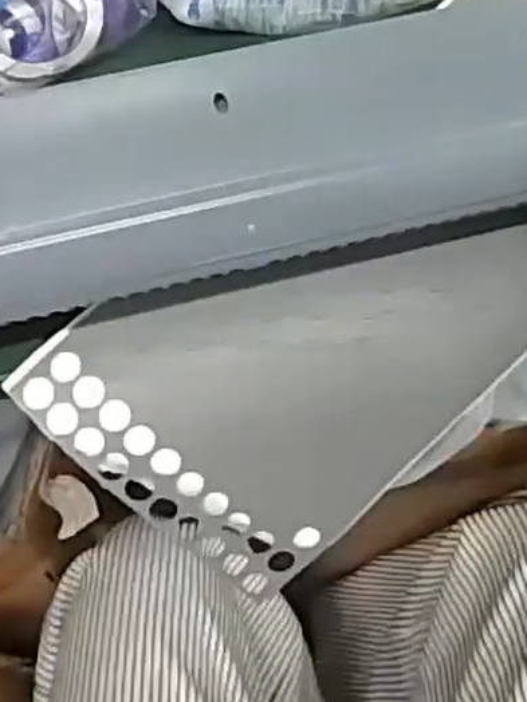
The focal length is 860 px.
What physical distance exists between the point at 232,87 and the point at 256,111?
1.3 cm

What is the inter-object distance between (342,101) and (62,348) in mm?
145

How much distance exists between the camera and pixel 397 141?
0.999 feet

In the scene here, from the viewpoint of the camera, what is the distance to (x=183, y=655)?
53.2cm

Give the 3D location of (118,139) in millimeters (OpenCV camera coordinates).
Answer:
(-52, -76, 301)

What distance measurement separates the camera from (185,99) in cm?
30.3

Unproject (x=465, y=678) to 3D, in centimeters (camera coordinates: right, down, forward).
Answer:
(11.6, 18.3, 53.8)

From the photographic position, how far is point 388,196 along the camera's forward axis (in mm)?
307

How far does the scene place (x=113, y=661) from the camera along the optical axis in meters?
0.539

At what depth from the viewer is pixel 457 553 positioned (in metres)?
0.589

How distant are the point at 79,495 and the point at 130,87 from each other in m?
0.328

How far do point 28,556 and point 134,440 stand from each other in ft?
1.045

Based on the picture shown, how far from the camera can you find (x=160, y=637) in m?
0.538

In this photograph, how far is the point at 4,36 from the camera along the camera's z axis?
0.377 meters

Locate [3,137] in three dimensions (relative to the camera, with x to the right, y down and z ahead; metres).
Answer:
(-0.091, -0.075, 0.290)

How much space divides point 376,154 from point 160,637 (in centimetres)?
34.4

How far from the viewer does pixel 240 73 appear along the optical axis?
0.999 feet

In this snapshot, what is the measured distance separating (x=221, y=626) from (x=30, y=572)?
14.7 cm
